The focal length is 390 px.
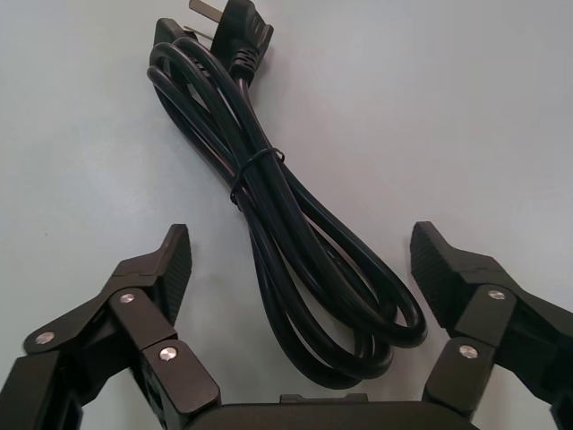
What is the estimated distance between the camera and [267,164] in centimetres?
14.6

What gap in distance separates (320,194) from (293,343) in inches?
3.05

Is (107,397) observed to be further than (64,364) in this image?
Yes

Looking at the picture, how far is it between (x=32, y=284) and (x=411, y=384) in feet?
0.573

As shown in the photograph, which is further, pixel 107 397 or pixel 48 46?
pixel 48 46

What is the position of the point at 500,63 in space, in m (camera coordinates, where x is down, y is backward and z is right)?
(-0.084, -0.220, 0.119)

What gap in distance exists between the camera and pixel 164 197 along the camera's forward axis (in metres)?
0.191

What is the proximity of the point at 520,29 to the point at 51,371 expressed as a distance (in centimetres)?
27.6

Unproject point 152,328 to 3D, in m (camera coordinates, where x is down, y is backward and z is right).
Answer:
(0.029, -0.097, -0.034)

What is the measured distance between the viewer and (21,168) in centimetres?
19.7

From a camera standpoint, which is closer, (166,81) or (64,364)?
(64,364)

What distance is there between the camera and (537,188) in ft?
0.630

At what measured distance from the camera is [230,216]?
18.7 centimetres

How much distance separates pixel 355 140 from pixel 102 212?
13.2 cm

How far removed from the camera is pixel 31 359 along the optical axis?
0.290 feet

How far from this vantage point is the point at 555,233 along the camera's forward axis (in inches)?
7.26

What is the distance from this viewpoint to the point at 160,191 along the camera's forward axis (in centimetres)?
19.2
